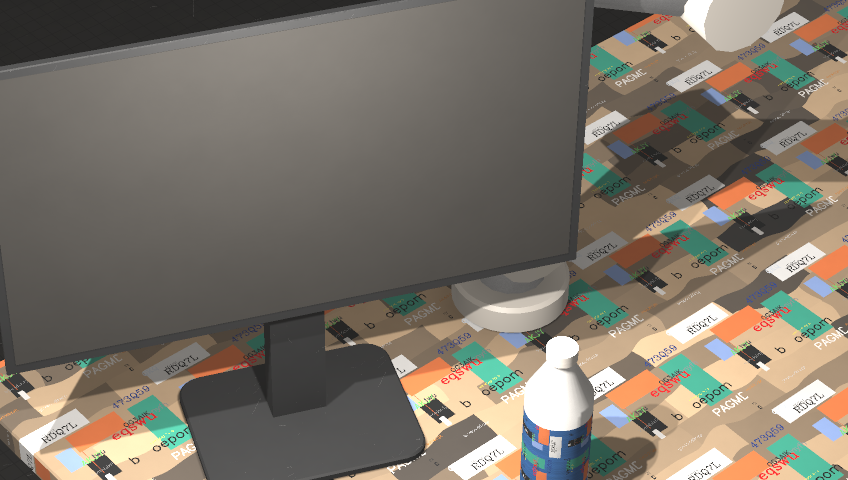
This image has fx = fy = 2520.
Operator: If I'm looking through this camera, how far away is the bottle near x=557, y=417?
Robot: 7.7 feet
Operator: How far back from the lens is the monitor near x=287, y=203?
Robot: 7.6 feet
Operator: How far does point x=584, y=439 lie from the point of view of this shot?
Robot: 7.8 feet
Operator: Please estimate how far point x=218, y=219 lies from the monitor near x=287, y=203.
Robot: 0.2 feet
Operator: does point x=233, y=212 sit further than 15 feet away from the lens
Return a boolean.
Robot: False
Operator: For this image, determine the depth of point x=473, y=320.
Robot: 8.6 feet
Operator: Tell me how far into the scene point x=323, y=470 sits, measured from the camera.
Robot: 8.1 feet
